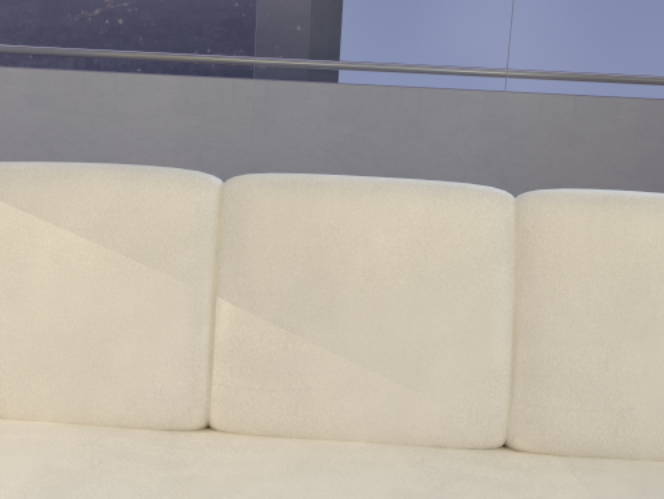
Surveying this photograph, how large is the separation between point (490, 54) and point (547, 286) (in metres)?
2.57

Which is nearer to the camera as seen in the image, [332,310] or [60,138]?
[332,310]

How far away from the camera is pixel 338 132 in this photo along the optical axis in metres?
4.76

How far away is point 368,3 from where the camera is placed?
15.3 feet

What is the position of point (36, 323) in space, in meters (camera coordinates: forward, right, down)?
(2.22, -0.56, 0.14)

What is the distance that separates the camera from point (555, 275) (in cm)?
228

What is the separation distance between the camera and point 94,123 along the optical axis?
5844 millimetres

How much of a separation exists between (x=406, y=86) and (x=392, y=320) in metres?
2.61

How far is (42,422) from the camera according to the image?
7.34ft

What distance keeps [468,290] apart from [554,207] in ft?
0.77

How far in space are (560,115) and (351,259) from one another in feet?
8.85

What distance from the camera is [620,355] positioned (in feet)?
7.36

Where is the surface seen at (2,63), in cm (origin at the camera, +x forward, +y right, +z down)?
(963, -272, -154)

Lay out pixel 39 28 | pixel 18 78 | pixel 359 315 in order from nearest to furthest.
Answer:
pixel 359 315, pixel 18 78, pixel 39 28

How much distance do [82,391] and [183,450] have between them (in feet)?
0.77

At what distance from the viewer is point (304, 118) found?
15.6 feet

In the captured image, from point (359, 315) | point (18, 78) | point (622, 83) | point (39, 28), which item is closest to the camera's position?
point (359, 315)

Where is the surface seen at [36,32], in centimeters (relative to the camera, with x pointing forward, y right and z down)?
(977, -247, -181)

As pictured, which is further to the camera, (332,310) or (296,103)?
(296,103)

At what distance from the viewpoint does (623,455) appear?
2255mm

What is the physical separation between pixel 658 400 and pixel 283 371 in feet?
2.30

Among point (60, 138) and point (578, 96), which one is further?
point (60, 138)

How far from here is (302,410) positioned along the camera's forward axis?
7.34 feet
